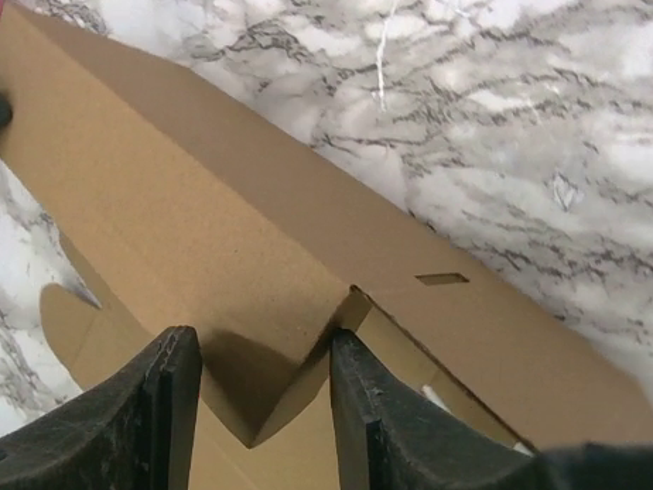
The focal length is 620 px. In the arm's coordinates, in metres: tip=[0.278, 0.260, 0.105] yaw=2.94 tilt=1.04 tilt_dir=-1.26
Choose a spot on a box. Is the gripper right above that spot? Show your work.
Box: at (236, 242)
Where the gripper would land: (262, 341)
Offset right in the image ≈ -0.006 m
Offset up in the image ≈ 0.024 m
Image right, in the arm's axes = (cos(yaw), sin(yaw)) = (cos(2.94), sin(2.94)) = (-0.980, 0.200)
Image up, in the arm's axes = (-sin(yaw), cos(yaw)) = (-0.200, -0.980)
Move = offset right * image right + offset up * image up = -0.006 * (-0.980, 0.200) + 0.024 * (-0.200, -0.980) = (0.001, -0.025) m
Target = tip + move = (0.278, 0.260) + (0.001, -0.025) = (0.279, 0.235) m
Distance to move = sqrt(0.001^2 + (-0.025)^2) = 0.025 m
Lined up (within 0.02 m)? 0.025 >= 0.02, so no
